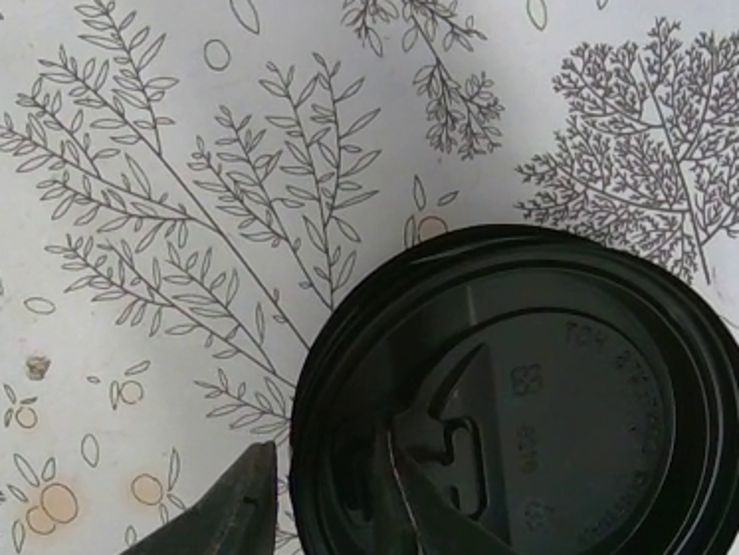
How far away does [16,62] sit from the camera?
0.578 feet

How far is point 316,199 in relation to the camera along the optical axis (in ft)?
0.596

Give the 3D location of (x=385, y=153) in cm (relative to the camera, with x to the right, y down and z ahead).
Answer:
(0.3, -2.8, 18.0)

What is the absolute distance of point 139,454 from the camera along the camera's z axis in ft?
0.631

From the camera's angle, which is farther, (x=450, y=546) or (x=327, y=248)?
(x=327, y=248)

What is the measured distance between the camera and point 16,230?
0.182m

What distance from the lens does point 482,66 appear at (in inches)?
6.97

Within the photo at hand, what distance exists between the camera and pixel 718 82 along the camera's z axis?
0.178 meters

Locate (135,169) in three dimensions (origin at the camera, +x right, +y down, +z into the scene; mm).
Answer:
(-54, -25, 180)

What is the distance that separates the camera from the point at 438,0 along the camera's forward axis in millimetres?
175

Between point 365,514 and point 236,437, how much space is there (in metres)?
0.041

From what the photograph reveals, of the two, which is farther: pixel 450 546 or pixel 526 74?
pixel 526 74

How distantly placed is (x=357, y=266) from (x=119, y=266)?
2.23 inches

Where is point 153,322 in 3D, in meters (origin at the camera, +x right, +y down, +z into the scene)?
(-0.052, 0.011, 0.186)

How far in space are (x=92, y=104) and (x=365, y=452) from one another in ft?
0.328

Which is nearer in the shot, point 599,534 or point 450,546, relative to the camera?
point 450,546

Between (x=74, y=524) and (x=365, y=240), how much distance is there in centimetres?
10.6

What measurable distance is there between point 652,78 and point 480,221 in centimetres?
4.8

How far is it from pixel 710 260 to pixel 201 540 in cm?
14.1

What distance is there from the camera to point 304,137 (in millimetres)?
179

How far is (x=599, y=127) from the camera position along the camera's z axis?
0.589 feet
